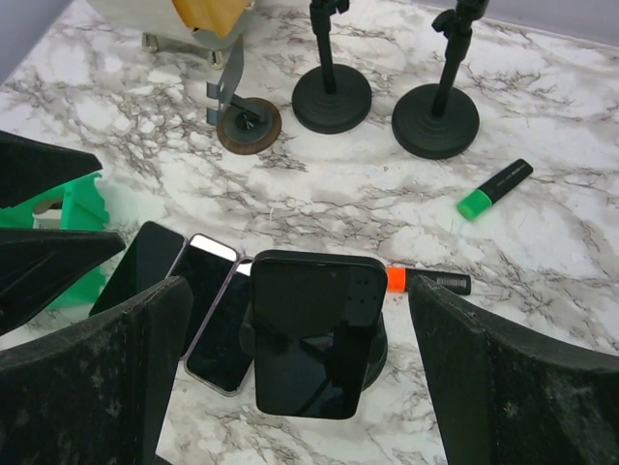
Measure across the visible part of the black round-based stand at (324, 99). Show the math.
Actual span ≈ 10.9 cm
Endpoints: (292, 99), (370, 99)
Span in pixels = 370 - 292 = 78 px
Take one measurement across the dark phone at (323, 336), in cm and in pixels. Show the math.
Actual span ≈ 6.7 cm
Endpoints: (255, 331), (372, 340)
Span in pixels = √((372 - 255)² + (340 - 331)²) = 117 px
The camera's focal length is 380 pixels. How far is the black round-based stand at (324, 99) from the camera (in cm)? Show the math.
Depth = focal length × actual span / span in pixels = 380 × 10.9 / 78 = 53.1 cm
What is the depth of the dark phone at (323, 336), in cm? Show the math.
Depth = focal length × actual span / span in pixels = 380 × 6.7 / 117 = 21.8 cm
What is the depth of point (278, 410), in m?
0.264
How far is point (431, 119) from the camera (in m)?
0.489
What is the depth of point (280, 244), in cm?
47.6
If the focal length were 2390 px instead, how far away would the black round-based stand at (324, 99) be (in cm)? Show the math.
Depth = focal length × actual span / span in pixels = 2390 × 10.9 / 78 = 334.0 cm
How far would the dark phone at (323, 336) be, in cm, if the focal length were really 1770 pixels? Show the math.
Depth = focal length × actual span / span in pixels = 1770 × 6.7 / 117 = 101.4 cm
